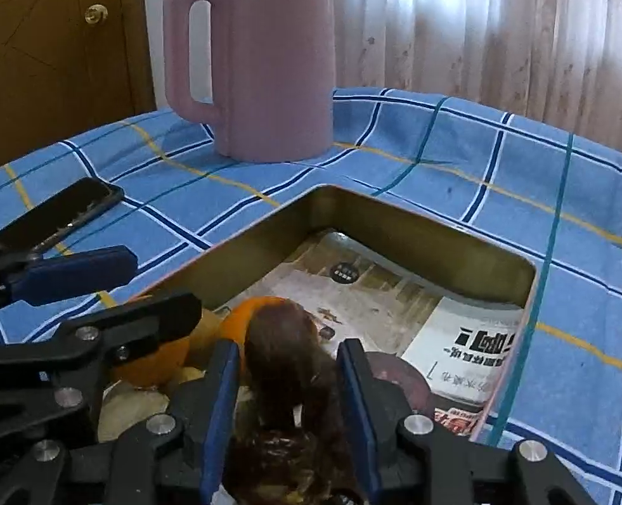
Query: How far away from the viewer does the brown fruit at (280, 364) sit?
Result: Approximately 10.6 centimetres.
Query: Give me the range from the camera to the point at (33, 205).
Result: Approximately 31.6 centimetres.
Query: What's the z-distance of the point at (509, 183) from the camera?
Result: Approximately 34.5 centimetres.
